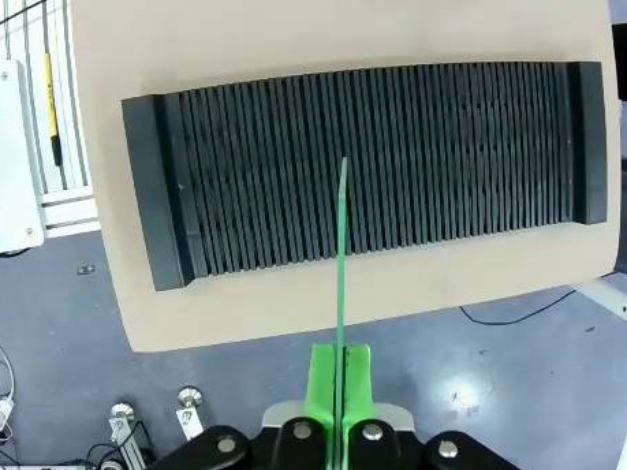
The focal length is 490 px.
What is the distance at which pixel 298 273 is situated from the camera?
498 millimetres

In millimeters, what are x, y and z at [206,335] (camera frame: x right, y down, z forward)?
(-114, 106, 505)

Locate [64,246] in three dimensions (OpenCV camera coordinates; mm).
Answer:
(-757, 34, 1356)

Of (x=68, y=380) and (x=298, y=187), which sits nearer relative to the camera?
(x=298, y=187)

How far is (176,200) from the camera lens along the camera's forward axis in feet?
1.434

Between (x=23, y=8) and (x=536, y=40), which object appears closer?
(x=536, y=40)

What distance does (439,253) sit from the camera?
20.00 inches

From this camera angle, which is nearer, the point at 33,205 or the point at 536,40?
the point at 536,40

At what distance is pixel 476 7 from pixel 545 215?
237 millimetres

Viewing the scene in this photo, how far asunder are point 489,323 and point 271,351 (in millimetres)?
753

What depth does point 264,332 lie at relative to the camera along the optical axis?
51.1 cm

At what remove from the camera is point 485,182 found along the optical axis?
18.85 inches

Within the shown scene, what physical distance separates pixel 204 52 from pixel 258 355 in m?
1.205

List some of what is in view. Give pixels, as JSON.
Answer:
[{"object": "thin green BCB", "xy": [340, 269]}]

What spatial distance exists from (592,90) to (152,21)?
45.5cm

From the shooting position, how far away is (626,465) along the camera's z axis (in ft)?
2.190

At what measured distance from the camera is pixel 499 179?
1.572ft

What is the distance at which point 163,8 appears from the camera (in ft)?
1.389
